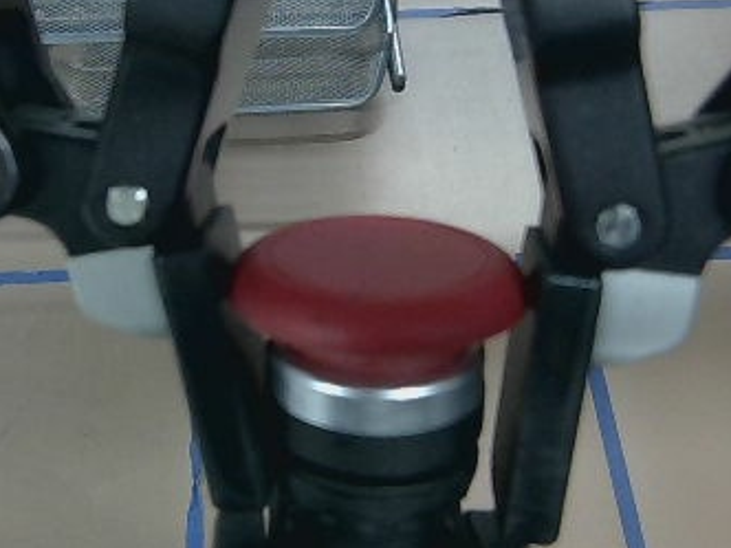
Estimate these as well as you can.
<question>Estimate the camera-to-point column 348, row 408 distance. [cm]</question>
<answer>12.9 cm</answer>
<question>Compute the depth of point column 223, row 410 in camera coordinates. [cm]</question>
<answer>13.6 cm</answer>
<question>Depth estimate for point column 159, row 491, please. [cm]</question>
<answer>57.9 cm</answer>
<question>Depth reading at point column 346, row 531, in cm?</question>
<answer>13.7 cm</answer>
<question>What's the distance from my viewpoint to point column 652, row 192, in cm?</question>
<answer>11.9 cm</answer>
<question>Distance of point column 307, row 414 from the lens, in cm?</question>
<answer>13.2 cm</answer>
